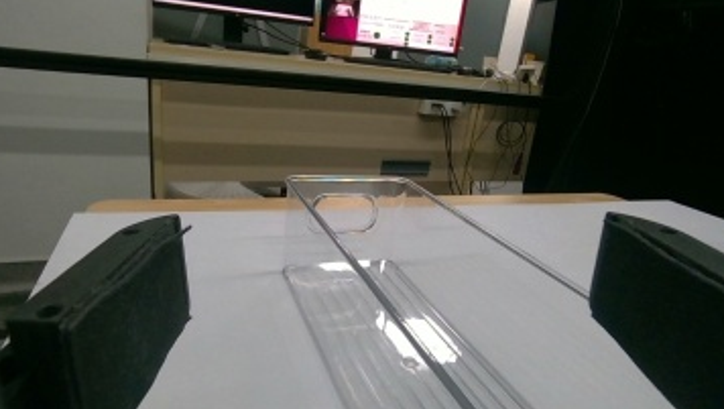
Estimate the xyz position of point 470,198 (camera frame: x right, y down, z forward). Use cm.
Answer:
(16.0, -0.9, 66.1)

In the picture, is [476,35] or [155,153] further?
[476,35]

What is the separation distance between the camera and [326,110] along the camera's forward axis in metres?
1.54

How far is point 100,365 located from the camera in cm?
6.2

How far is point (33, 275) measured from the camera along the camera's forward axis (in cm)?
131.8

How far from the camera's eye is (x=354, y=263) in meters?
0.20

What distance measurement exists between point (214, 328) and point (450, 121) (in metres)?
1.60

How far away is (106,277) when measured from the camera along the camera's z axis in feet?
0.22

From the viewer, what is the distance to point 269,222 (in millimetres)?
424

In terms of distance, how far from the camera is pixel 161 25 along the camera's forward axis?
189.5 cm

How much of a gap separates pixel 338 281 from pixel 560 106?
1427 millimetres

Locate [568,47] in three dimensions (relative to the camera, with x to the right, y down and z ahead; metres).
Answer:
(0.677, -0.516, 1.478)

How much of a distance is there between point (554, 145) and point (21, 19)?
165.6 cm

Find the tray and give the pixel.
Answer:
(387, 308)

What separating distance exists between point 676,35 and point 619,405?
1.56 m

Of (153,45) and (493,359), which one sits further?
(153,45)

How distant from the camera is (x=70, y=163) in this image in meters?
1.25

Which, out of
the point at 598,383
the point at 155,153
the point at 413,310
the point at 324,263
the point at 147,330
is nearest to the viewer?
the point at 147,330
